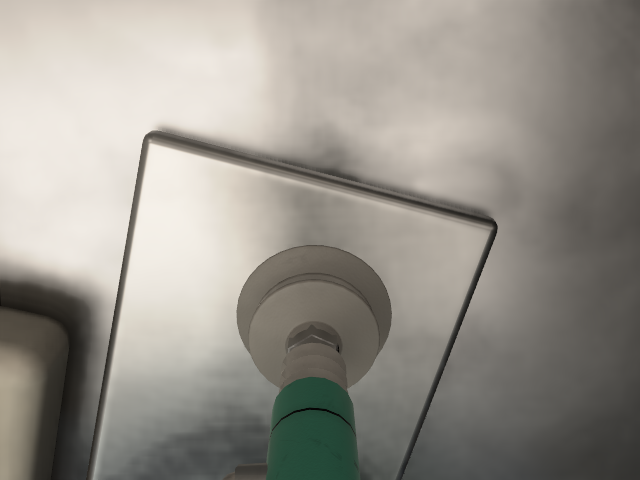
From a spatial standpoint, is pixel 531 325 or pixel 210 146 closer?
pixel 210 146

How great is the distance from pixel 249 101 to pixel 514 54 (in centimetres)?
7.1

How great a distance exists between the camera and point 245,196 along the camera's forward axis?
0.162m

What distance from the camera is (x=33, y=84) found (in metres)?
0.160

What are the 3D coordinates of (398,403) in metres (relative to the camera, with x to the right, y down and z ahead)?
(0.024, 0.050, 0.185)

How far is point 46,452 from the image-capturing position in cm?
18.1

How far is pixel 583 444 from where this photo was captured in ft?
0.658

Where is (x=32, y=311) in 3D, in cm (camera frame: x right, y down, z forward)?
(-8.7, 2.2, 18.2)

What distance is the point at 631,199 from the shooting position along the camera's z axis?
0.172 metres

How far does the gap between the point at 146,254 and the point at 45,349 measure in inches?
1.48

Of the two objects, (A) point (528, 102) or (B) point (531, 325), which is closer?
(A) point (528, 102)

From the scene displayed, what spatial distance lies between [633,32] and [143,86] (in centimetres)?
12.9

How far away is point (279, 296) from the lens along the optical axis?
0.515 feet

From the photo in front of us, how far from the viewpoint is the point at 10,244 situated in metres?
0.175

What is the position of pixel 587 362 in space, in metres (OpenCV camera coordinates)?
(0.084, 0.039, 0.190)

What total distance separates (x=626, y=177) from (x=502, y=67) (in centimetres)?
4.8

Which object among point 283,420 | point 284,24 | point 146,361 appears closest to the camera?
point 283,420

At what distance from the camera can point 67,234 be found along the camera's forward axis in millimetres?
174

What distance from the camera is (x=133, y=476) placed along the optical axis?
0.194 m

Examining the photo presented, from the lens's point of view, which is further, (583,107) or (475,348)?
(475,348)

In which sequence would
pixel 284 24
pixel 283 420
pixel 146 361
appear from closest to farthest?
pixel 283 420, pixel 284 24, pixel 146 361

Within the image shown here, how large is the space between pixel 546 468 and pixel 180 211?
148 mm

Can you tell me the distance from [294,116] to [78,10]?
61mm
